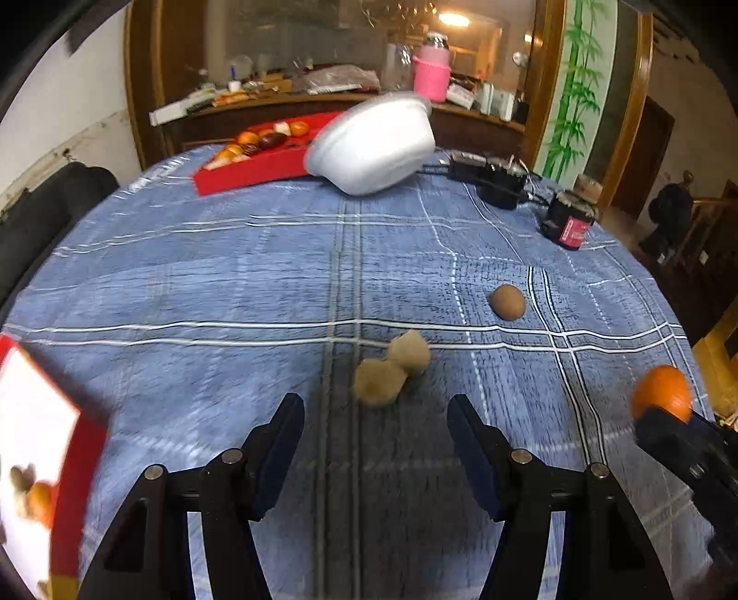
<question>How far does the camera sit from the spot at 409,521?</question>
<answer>roughly 10.5 centimetres</answer>
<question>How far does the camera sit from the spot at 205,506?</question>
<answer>roughly 5.2 centimetres</answer>
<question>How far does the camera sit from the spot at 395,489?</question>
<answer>roughly 11.6 centimetres</answer>
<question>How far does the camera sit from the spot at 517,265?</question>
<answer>roughly 21.0 centimetres</answer>
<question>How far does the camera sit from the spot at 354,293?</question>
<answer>roughly 19.0 centimetres</answer>
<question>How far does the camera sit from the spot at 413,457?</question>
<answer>roughly 12.6 centimetres</answer>
